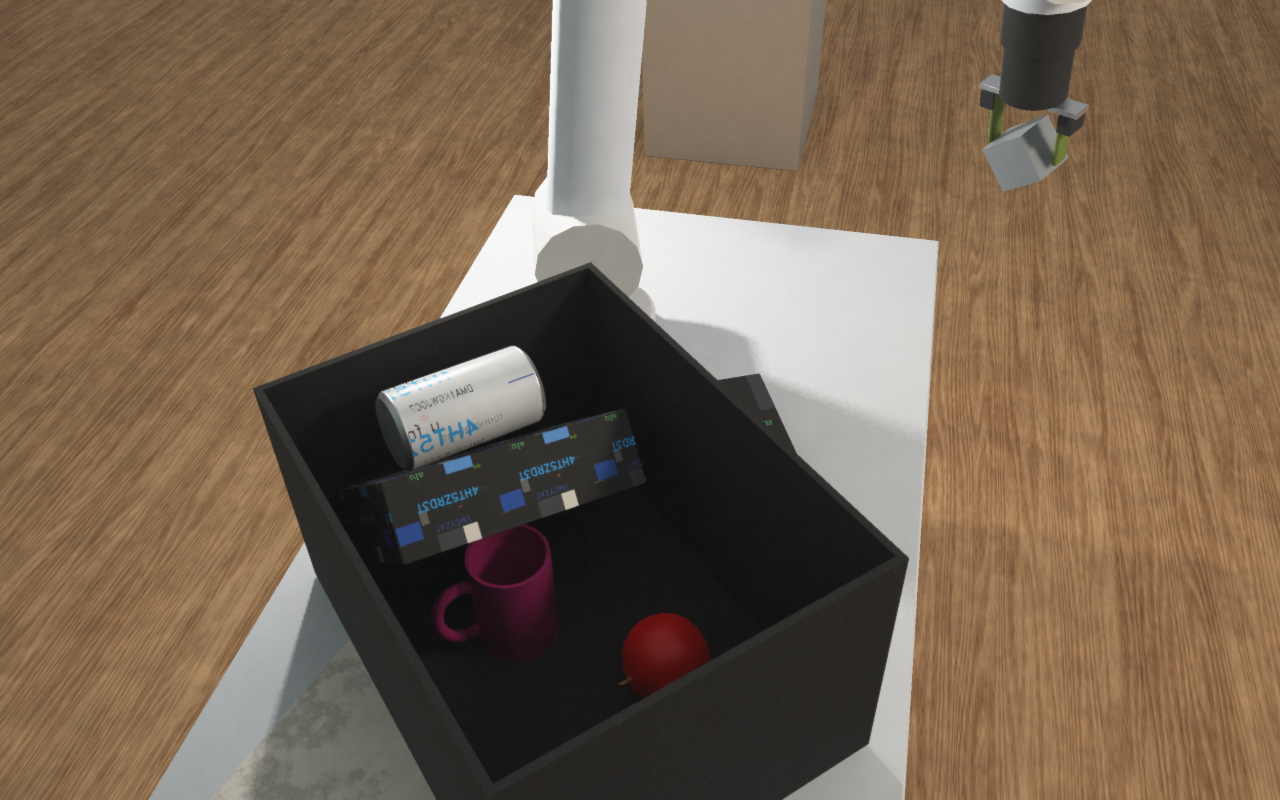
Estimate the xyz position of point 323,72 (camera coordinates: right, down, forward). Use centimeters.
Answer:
(-94.6, -97.8, 329.1)

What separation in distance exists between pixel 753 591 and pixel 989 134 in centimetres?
56.2

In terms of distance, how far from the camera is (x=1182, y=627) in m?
1.734

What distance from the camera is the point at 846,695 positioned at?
2.535 feet

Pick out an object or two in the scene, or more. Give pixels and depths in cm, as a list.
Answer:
- box [491, 489]: 83.0 cm
- can [460, 407]: 85.2 cm

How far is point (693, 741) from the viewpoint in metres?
0.682

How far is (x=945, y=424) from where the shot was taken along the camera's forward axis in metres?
2.092

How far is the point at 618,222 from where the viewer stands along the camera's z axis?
3.599ft

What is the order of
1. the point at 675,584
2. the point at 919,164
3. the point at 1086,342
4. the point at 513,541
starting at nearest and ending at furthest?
the point at 513,541
the point at 675,584
the point at 1086,342
the point at 919,164

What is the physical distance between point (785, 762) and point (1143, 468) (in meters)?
1.465

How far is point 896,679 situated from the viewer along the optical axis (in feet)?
2.939

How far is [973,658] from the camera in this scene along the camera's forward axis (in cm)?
169.8

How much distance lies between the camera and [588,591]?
0.962 metres

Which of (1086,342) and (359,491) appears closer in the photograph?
(359,491)

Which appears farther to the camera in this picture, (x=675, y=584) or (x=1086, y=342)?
(x=1086, y=342)

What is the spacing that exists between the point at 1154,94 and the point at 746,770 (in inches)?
114.75

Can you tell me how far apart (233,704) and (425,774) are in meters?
0.186

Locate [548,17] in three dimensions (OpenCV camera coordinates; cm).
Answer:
(-29.6, -123.7, 356.1)
